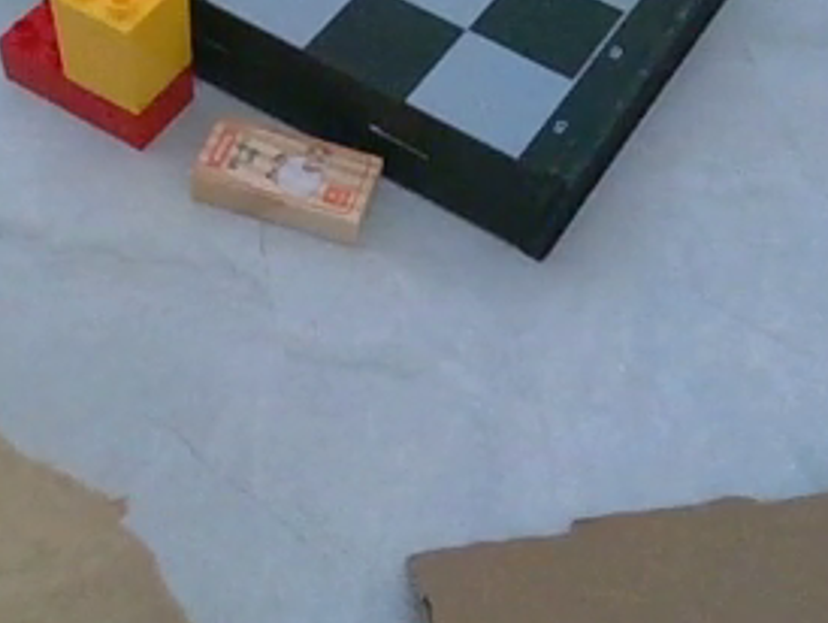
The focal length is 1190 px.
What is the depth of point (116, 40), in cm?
37.8
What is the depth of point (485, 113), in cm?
37.8
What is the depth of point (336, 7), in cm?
40.3
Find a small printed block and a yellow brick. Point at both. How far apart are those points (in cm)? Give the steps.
Small printed block: at (261, 170), depth ≈ 39.7 cm
Yellow brick: at (119, 10), depth ≈ 37.2 cm
Gap in the image plane ≈ 6.5 cm
Depth gap = 39.7 - 37.2 = 2.5 cm
Straight-line distance = √(gap in the image plane² + depth gap²) = √(6.5² + 2.5²) = 7.0 cm
